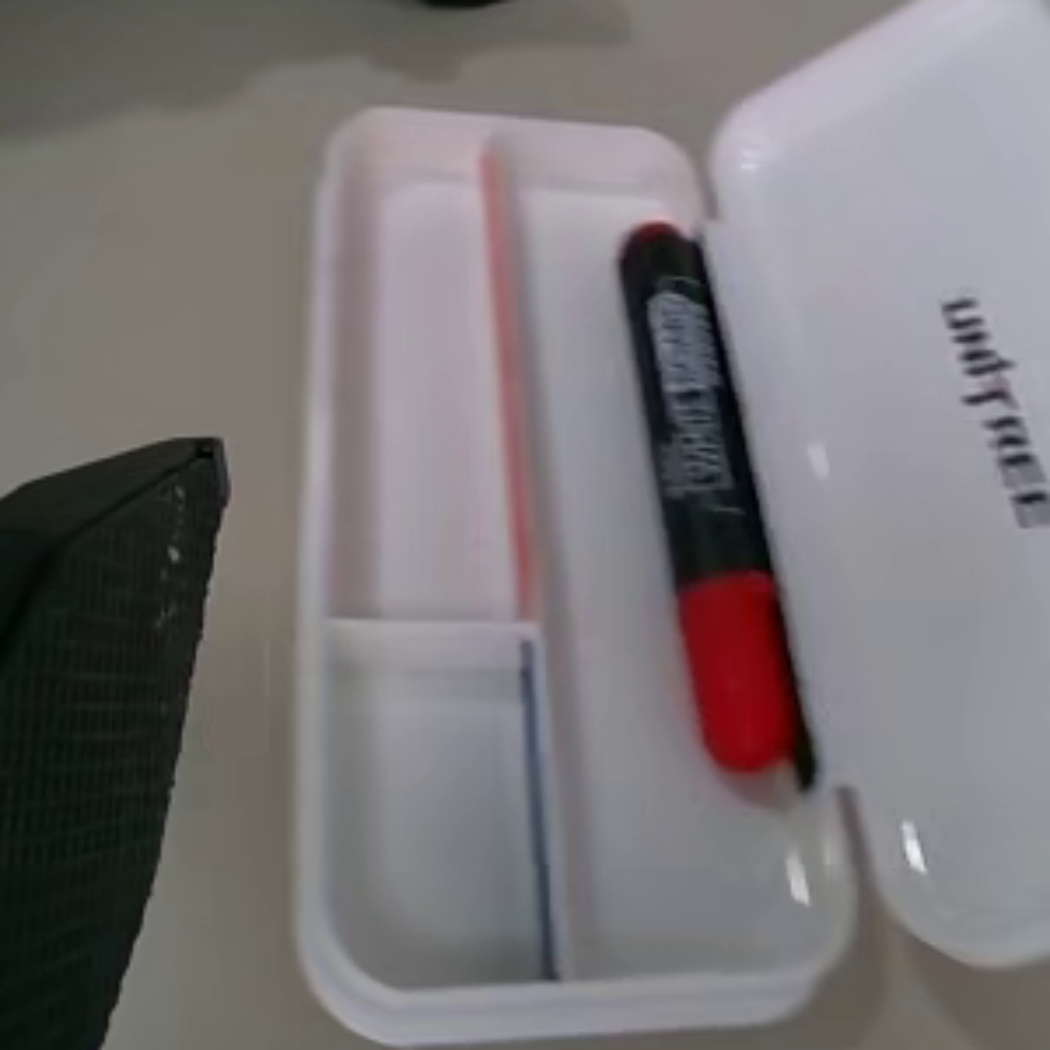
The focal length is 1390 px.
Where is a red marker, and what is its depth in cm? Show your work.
Location: (712, 509)
Edge pixels: (664, 516), (753, 498)
Size in pixels = √((753 - 664)² + (516 - 498)²) = 91 px
Physical size ≈ 1.7 cm
Distance = focal length · physical size / size in pixels = 1390 · 1.7 / 91 = 26.0 cm
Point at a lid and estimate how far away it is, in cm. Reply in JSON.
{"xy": [974, 288], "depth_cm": 26.7}
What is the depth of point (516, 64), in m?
0.368
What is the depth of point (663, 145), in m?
0.326
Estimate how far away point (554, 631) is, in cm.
25.8
